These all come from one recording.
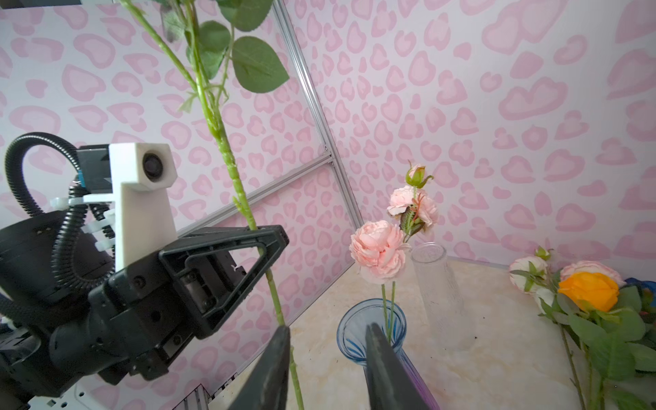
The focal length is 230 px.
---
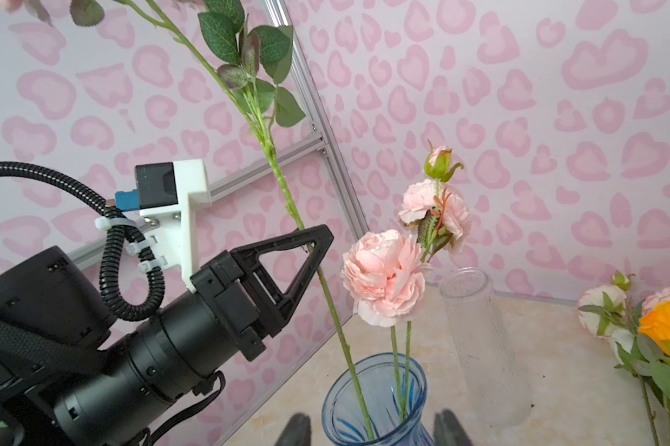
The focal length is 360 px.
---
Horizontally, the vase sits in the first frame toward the right.
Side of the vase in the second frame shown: right.
